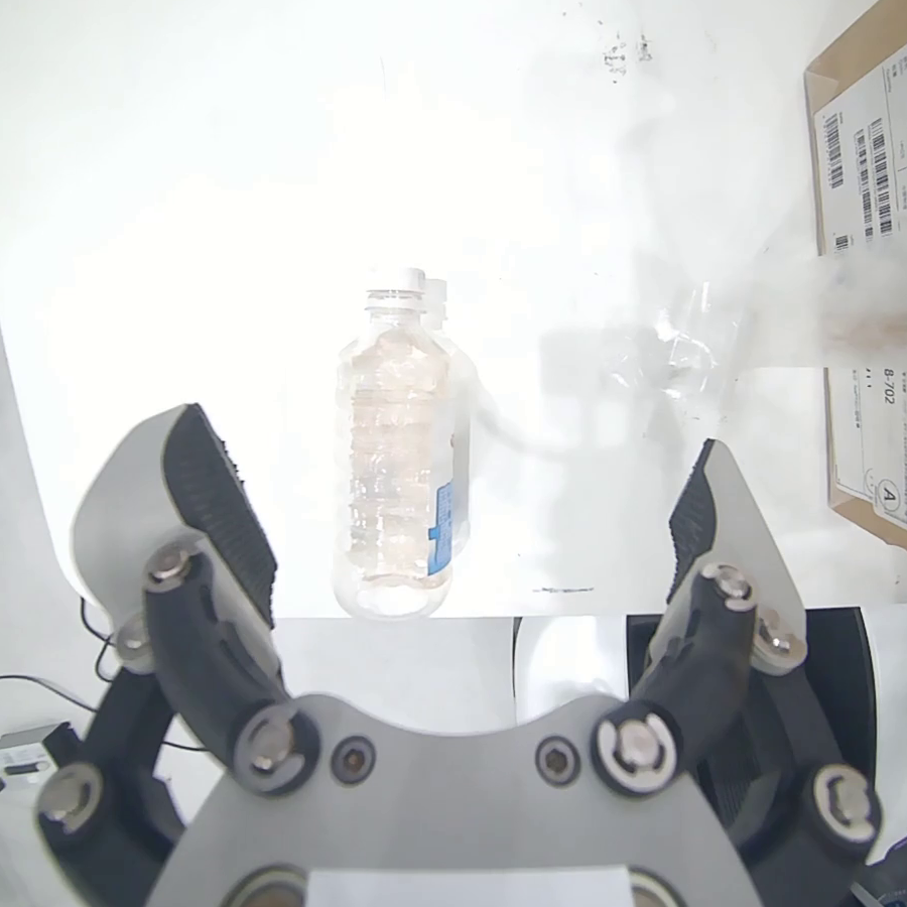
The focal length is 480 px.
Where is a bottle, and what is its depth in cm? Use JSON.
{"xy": [391, 381], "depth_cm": 23.8}
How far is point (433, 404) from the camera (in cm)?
24.0
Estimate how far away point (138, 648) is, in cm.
7.9
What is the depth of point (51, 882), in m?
1.271
